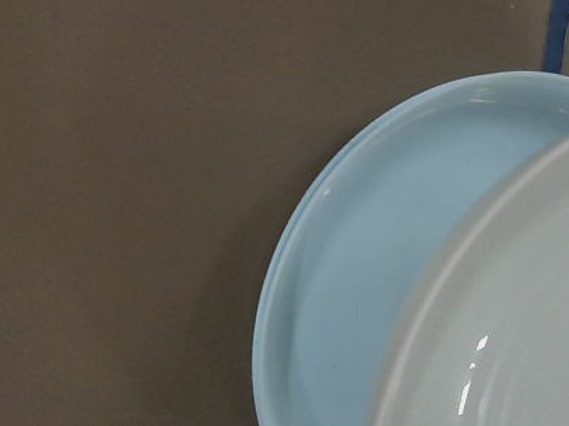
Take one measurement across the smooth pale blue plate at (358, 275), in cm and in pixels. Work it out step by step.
Real size ≈ 15.4 cm
Edge pixels: (258, 425), (523, 71)
Apparent size = √((523 - 258)² + (425 - 71)²) = 442 px
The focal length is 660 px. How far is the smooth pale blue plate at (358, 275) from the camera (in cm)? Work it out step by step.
Depth = focal length × real size / apparent size = 660 × 15.4 / 442 = 23.0 cm
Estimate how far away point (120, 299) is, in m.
0.211
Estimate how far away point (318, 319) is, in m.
0.233
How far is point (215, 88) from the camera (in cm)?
21.5
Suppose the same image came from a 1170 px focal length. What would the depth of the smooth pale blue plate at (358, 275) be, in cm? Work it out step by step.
Depth = focal length × real size / apparent size = 1170 × 15.4 / 442 = 40.8 cm
